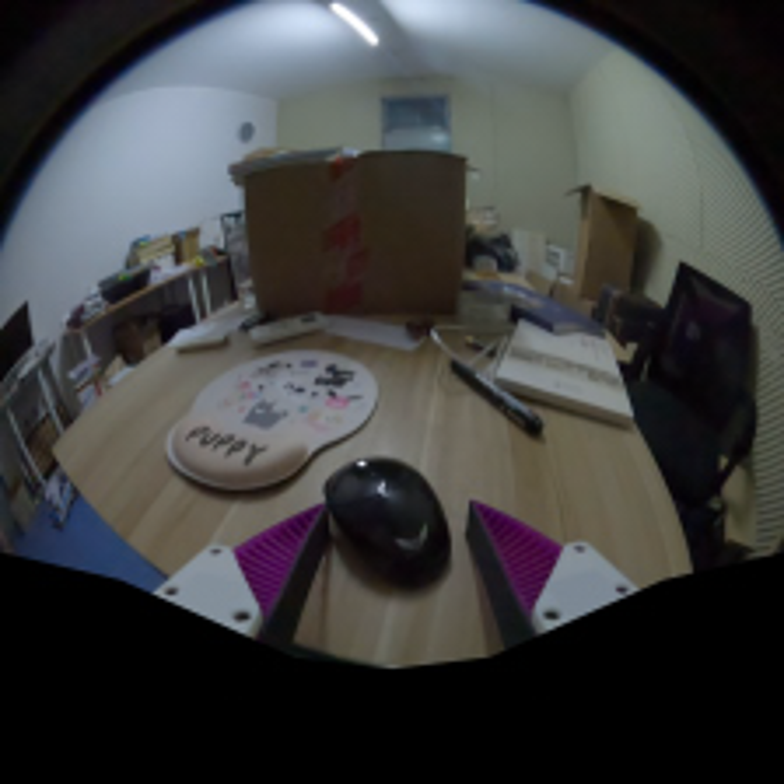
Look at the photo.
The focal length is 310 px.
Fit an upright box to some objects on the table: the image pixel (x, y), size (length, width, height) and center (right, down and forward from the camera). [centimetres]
- black computer mouse: [383, 505], [7.8, 5.4, 4.5], [0.0, 8.1, 17.3] cm

